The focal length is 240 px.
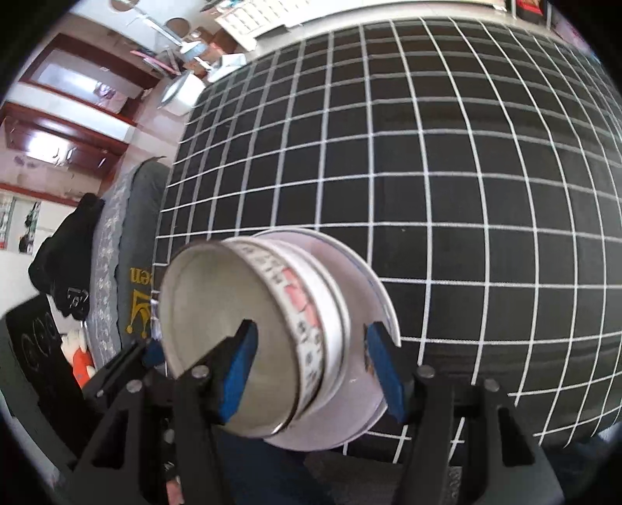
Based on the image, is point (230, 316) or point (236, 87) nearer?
point (230, 316)

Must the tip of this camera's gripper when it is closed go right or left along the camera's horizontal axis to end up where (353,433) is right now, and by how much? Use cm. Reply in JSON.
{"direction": "right", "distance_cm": 2.7}

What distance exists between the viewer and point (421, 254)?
18.0cm

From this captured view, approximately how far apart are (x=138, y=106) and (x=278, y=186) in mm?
3861

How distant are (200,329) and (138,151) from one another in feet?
8.001

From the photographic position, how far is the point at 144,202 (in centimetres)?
51.9

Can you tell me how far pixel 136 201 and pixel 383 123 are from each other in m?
0.631

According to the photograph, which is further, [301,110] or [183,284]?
[301,110]

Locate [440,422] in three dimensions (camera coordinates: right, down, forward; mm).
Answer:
(37, 45, 50)

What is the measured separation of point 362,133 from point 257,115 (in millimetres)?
166

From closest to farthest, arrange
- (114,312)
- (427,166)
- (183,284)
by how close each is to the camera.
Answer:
(183,284) → (427,166) → (114,312)

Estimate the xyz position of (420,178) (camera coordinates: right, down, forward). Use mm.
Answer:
(95, -76, 185)

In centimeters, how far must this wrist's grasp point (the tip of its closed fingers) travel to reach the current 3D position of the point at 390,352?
5.1

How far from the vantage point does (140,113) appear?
78.23 inches

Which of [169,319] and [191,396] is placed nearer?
[191,396]

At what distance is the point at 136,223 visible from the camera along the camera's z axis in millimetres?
503

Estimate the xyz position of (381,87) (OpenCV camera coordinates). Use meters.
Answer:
(0.080, -0.202, 0.209)

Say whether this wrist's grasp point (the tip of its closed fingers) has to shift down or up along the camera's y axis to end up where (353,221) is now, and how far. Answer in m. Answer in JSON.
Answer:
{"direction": "up", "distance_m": 0.074}

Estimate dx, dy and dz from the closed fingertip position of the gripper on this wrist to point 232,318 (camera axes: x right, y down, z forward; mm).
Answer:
(-52, -2, 14)

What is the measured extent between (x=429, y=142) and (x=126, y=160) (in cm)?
280.2

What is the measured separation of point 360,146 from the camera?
21.3 cm

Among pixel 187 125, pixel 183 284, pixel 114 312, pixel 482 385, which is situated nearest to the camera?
pixel 482 385

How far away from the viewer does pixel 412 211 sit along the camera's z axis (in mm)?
186

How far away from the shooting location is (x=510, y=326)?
138 mm

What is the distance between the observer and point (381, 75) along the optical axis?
210 mm

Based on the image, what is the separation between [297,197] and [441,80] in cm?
22.0

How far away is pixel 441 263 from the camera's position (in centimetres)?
17.2
